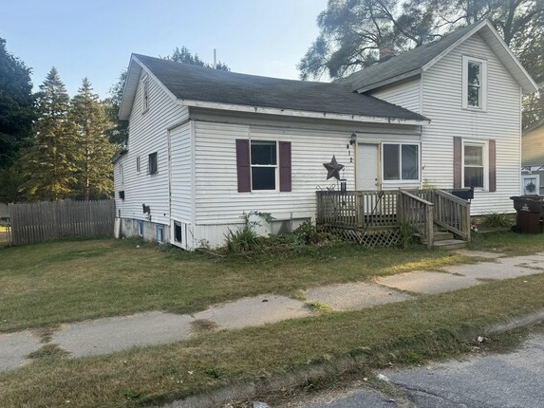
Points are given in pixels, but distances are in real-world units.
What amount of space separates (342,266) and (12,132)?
15.2 metres

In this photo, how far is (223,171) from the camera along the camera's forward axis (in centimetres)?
990

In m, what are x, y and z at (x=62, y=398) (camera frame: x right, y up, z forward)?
(-1.48, -1.37, 2.87)

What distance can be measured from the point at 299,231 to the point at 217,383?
7.39m

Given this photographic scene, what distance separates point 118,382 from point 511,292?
515cm

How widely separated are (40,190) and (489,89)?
120 ft

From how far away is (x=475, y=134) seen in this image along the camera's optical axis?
13700mm

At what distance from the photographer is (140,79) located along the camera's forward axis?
13.8 meters

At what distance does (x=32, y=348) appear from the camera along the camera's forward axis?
4085 millimetres

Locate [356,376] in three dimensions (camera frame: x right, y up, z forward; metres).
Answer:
(0.72, -1.46, 3.40)

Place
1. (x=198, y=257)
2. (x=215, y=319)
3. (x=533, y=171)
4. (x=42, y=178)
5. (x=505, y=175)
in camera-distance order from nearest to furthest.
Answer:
(x=215, y=319)
(x=198, y=257)
(x=505, y=175)
(x=533, y=171)
(x=42, y=178)

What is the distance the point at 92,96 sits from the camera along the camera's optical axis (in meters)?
41.9

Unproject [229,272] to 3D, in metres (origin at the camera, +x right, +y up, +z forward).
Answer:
(-0.81, -1.30, 7.65)

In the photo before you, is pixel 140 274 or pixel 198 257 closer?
pixel 140 274

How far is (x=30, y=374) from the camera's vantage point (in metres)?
3.31

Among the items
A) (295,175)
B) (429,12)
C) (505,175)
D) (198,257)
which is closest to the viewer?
(198,257)

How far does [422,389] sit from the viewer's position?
3.18 metres

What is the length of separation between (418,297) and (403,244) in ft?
14.7

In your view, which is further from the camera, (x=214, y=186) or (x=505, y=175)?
(x=505, y=175)

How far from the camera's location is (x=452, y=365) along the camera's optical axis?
3.62m

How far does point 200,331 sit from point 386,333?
6.50 ft

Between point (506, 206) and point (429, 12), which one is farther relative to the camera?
point (429, 12)

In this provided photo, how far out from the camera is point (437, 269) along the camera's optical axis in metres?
7.52
